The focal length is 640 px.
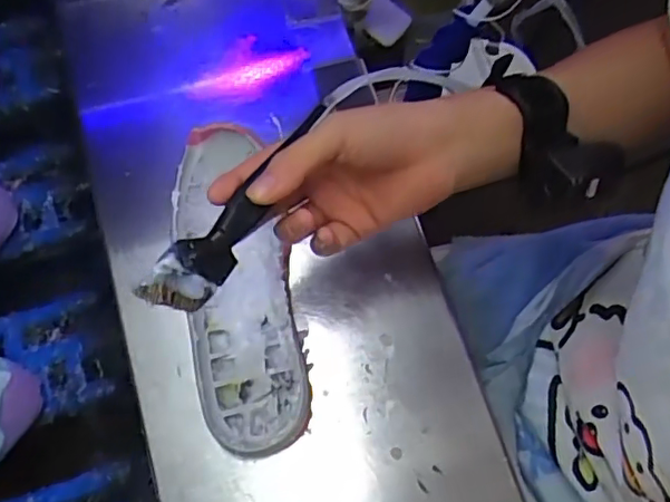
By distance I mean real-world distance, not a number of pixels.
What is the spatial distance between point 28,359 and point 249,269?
0.195 meters

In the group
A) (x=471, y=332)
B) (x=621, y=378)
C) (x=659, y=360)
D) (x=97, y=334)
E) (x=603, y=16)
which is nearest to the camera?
(x=659, y=360)

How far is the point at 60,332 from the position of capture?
0.517m

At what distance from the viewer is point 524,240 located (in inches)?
24.27

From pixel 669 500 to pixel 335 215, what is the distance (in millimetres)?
242

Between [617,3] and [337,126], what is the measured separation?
61.8cm

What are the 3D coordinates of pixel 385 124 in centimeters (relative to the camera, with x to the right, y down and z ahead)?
(2.7, -6.8, 34.2)

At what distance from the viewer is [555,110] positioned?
38.2 centimetres

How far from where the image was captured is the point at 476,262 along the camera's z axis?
0.621 m

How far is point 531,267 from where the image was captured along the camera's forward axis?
1.910 ft

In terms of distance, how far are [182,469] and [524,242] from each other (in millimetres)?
372

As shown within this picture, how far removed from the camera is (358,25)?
23.76 inches

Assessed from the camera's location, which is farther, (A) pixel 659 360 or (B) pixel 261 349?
(B) pixel 261 349

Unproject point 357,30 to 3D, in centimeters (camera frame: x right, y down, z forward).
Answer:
(2.1, -21.0, 60.8)

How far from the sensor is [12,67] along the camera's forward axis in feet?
1.898

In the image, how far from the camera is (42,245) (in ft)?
1.765

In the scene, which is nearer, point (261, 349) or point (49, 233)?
point (261, 349)

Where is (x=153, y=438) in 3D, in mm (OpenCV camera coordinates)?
(-129, 133, 452)

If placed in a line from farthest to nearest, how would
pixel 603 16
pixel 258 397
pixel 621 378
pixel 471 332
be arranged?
pixel 603 16 → pixel 471 332 → pixel 258 397 → pixel 621 378

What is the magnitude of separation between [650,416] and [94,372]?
0.399 m

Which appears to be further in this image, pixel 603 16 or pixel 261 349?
pixel 603 16

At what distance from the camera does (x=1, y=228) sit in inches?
20.20

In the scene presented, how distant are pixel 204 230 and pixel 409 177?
0.207m
